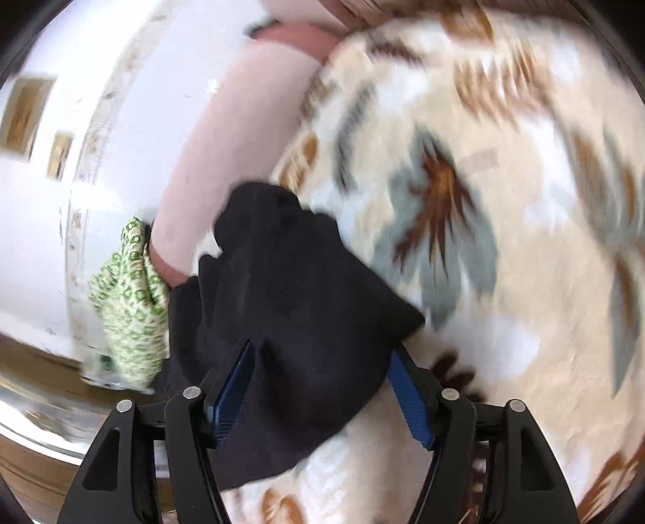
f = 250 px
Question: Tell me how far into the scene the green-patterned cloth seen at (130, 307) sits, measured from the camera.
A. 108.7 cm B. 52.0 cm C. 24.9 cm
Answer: B

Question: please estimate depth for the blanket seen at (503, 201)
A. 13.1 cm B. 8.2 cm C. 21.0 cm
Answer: A

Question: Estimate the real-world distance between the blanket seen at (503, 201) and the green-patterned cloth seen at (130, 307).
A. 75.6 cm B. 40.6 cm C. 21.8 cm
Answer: A

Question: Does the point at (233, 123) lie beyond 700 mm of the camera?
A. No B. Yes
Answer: A

